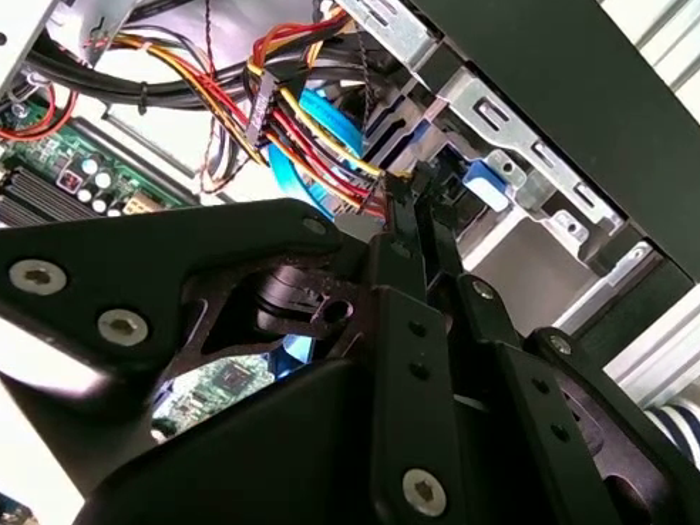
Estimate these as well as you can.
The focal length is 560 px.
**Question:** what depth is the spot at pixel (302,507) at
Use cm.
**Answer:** Approximately 6.4 cm.

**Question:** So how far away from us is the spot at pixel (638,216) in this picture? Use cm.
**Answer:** Approximately 18.7 cm.

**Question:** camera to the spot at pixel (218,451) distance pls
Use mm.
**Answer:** Approximately 66 mm.

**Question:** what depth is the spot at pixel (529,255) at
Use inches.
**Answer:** Approximately 10.8 in.

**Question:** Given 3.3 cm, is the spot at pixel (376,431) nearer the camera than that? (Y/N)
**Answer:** N.

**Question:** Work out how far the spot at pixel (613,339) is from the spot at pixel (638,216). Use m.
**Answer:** Approximately 0.049 m.

